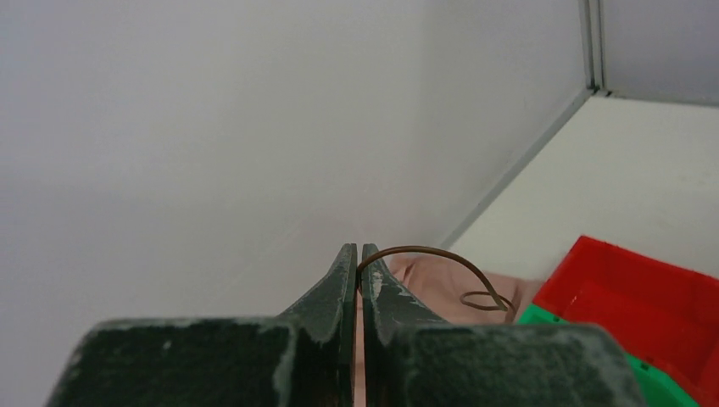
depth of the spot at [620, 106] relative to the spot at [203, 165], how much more roughly 29.5 cm
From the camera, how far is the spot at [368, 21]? roughly 46.8 cm
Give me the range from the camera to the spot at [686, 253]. roughly 47.8 cm
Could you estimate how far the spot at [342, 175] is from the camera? roughly 52.3 cm
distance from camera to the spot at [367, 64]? roughly 48.8 cm
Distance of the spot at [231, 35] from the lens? roughly 38.6 cm
